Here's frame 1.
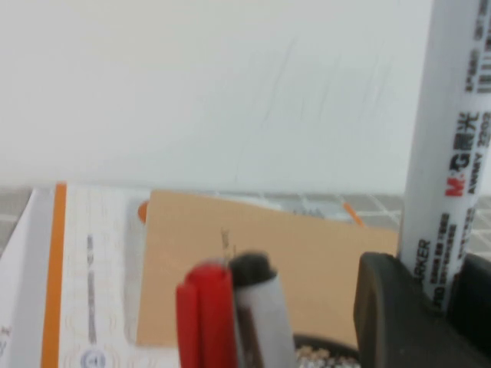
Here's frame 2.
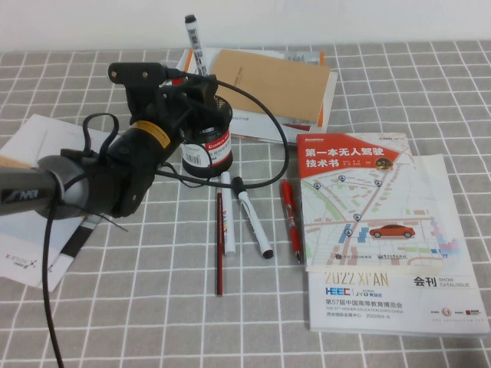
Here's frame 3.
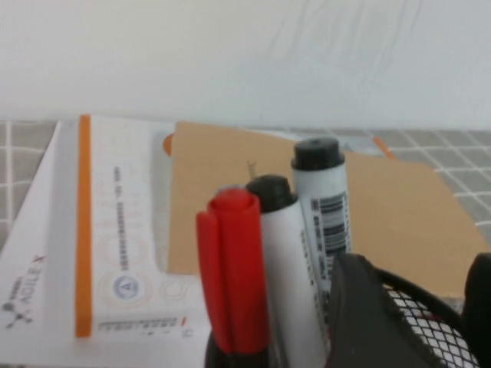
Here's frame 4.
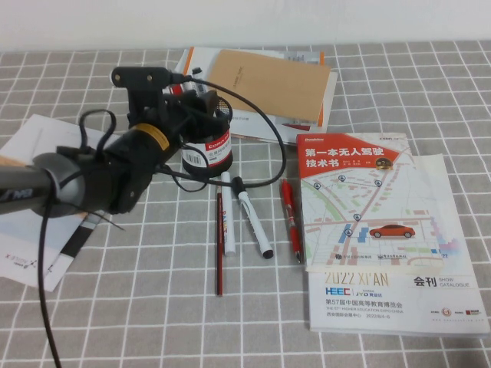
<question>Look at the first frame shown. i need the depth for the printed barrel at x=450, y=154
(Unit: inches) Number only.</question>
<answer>4.1</answer>
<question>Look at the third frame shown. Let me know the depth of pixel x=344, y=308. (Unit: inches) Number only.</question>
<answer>3.2</answer>
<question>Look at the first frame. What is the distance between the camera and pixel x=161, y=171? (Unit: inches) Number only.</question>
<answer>16.0</answer>
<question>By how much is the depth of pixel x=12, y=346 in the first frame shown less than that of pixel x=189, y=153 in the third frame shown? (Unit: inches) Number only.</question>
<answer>4.9</answer>
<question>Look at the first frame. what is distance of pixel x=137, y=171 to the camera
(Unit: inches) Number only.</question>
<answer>15.6</answer>
